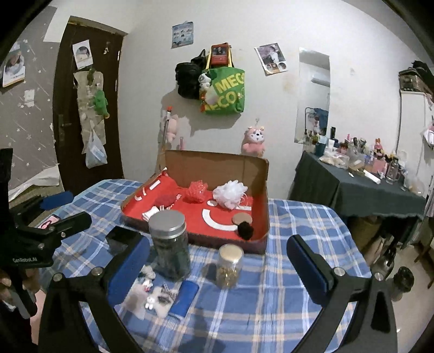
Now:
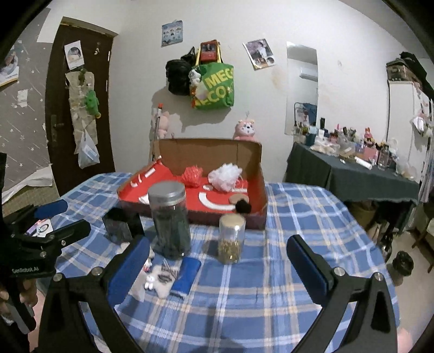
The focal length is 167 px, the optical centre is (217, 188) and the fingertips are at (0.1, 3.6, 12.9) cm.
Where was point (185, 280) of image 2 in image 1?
[183, 303]
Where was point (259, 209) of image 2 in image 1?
[260, 237]
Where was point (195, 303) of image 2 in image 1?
[190, 324]
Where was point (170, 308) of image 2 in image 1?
[167, 328]
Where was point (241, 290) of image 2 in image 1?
[234, 316]
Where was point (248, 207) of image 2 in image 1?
[249, 231]
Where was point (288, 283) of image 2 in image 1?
[279, 311]
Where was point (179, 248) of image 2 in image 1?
[178, 273]
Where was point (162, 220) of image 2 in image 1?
[162, 249]
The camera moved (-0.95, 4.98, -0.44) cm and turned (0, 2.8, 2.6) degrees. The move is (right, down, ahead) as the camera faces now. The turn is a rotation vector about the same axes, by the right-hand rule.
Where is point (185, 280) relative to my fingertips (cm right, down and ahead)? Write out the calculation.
Match in image 1: (183, 303)
Lens distortion: too large to triangulate
Depth by eye ≈ 21.0 cm
Right of the camera ≈ -4.6 cm
Down from the camera ≈ 13.1 cm
From the fingertips = (right, down, depth) - fingertips = (-4.6, 13.1, 21.0) - (0.1, 3.6, 12.9) = (-4.7, 9.5, 8.1) cm
If I closed now, would that point be between the fingertips? no
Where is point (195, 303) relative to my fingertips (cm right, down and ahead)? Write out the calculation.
Match in image 1: (190, 324)
Lens distortion: too large to triangulate
Depth by eye ≈ 19.3 cm
Right of the camera ≈ -3.1 cm
Down from the camera ≈ 16.1 cm
From the fingertips = (right, down, depth) - fingertips = (-3.1, 16.1, 19.3) - (0.1, 3.6, 12.9) = (-3.2, 12.5, 6.4) cm
If I closed now, would that point be between the fingertips? no
